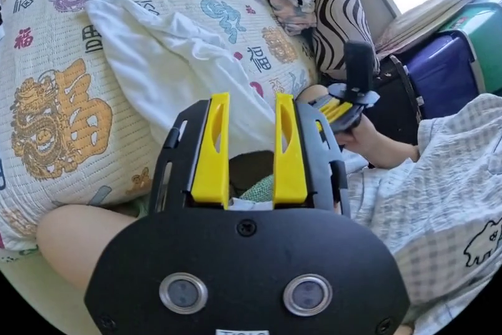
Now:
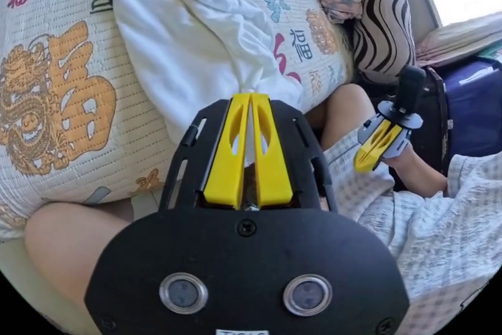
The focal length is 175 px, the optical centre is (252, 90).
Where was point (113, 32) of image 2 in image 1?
[105, 66]
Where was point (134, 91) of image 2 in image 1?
[125, 108]
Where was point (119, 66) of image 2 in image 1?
[112, 90]
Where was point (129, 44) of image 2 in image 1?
[117, 72]
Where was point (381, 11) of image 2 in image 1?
[332, 16]
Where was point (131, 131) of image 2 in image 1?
[125, 137]
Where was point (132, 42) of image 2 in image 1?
[119, 71]
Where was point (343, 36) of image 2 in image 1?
[303, 44]
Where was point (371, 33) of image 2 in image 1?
[326, 37]
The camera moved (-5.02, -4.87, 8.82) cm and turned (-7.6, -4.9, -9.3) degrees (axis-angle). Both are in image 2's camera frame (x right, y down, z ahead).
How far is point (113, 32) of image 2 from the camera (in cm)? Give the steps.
In image 1: (105, 66)
Lens distortion: too large to triangulate
Estimated depth ≈ 22.3 cm
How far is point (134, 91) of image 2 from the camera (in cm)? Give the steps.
In image 1: (125, 108)
Lens distortion: too large to triangulate
Estimated depth ≈ 23.6 cm
